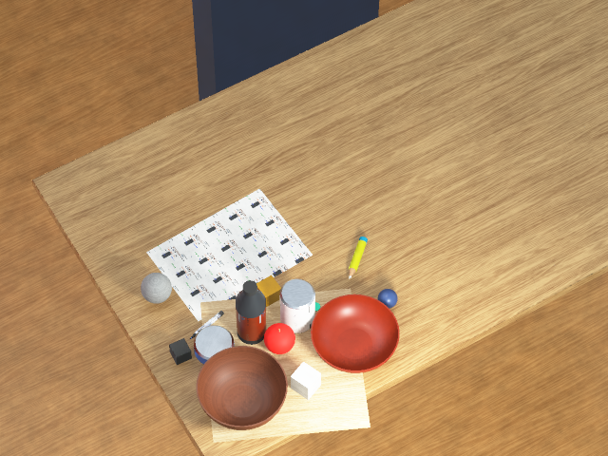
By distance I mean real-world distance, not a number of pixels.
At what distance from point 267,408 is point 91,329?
1.285 m

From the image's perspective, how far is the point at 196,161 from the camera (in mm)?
4298

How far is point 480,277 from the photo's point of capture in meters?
4.139

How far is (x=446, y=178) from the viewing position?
4278 mm

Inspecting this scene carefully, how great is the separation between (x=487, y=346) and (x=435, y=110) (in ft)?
3.148

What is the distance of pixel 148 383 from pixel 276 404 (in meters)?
1.164

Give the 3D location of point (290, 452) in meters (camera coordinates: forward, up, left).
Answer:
(4.942, -0.582, 0.036)

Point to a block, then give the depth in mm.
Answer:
(270, 290), 4072 mm

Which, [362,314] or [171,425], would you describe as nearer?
[362,314]

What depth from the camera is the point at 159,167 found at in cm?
429.0

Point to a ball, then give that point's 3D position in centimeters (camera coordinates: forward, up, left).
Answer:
(156, 288), at (405.0, -12.8, 31.4)

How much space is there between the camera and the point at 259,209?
423.1cm

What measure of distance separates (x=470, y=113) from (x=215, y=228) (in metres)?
0.657

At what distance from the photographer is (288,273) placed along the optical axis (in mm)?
4143

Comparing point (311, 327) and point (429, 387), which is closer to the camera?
point (311, 327)

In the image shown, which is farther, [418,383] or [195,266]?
[418,383]

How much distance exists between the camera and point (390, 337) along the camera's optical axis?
13.225 feet

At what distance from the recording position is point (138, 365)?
507.8 cm

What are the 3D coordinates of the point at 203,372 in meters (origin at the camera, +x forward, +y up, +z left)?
(3.947, -0.300, 0.207)
